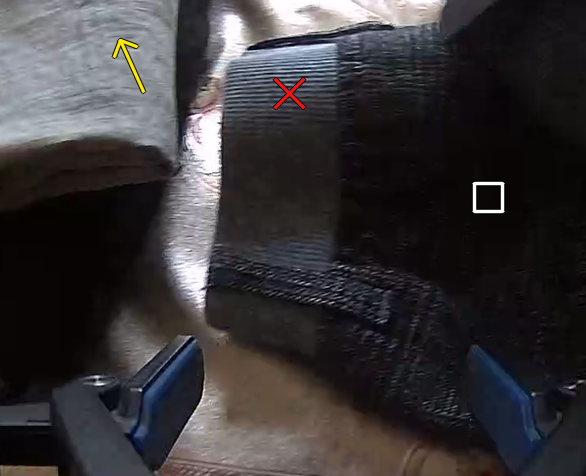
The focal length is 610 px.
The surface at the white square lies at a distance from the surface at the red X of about 69 millimetres.
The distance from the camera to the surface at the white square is 169 millimetres.
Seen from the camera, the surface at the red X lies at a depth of 188 millimetres.
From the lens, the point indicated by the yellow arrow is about 213 millimetres away.
